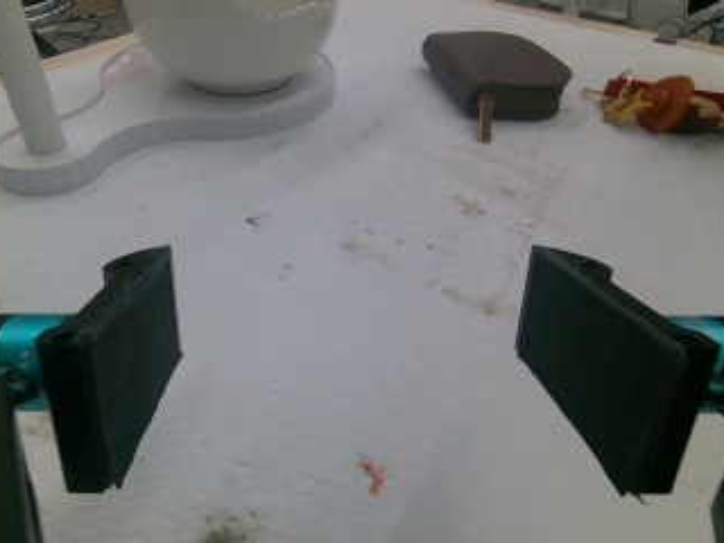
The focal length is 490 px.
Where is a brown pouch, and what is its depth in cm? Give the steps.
Location: (483, 62)
Opposite edges: (435, 75), (571, 75)
Size in pixels = 571 - 435 = 136 px
Physical size: about 9.4 cm
Depth = focal length * physical size / size in pixels = 490 * 9.4 / 136 = 33.9 cm
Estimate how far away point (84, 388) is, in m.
0.070
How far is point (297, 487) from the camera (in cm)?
15.0
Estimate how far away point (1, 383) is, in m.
0.066
